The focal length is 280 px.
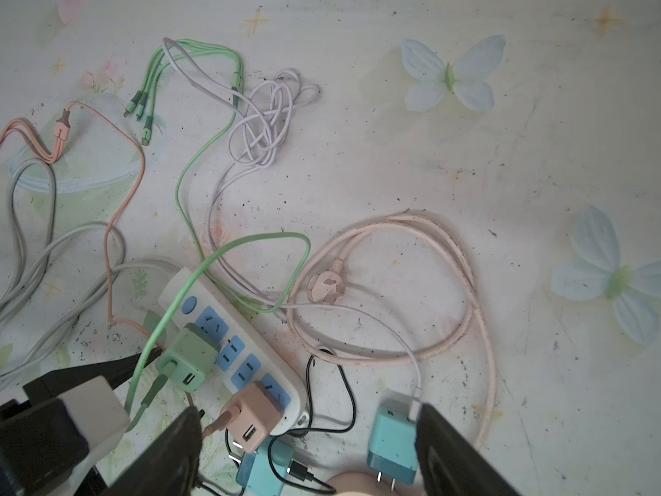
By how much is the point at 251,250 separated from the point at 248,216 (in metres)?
0.038

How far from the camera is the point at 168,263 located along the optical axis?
1.069ft

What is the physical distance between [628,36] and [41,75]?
745 mm

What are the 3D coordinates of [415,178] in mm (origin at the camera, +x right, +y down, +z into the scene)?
(87, -67, 303)

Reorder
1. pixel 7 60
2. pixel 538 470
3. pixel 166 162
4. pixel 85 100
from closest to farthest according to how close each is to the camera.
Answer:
pixel 538 470
pixel 166 162
pixel 85 100
pixel 7 60

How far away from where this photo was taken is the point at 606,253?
26.8cm

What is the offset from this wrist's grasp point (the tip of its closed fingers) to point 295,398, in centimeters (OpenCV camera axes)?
(-2.5, 7.8, 16.3)

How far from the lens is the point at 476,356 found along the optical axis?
266mm

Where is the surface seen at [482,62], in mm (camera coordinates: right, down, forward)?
(157, -182, 316)

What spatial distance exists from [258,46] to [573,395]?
483 mm

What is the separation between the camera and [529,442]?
24.9 cm

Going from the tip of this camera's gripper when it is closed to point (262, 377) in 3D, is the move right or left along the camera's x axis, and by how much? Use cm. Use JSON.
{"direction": "left", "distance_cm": 5.8}

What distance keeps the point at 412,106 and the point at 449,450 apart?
31.8 centimetres

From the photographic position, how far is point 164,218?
0.337 meters

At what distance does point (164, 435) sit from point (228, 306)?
22.8cm

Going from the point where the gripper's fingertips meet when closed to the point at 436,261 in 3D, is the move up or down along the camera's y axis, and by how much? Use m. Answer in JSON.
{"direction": "up", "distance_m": 0.042}

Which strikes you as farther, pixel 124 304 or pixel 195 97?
pixel 195 97

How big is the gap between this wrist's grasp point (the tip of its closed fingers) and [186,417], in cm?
3.8

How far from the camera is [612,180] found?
0.279 metres

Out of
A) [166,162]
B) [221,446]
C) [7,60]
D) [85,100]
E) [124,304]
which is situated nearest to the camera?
[221,446]

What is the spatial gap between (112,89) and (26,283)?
283mm

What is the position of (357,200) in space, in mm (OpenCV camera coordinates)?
(28, -47, 308)

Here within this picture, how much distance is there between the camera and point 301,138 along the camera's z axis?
330mm

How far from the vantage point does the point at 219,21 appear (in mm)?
377

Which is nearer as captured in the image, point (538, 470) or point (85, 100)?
point (538, 470)

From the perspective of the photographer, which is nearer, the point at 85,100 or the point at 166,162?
the point at 166,162

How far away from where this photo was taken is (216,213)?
0.329m
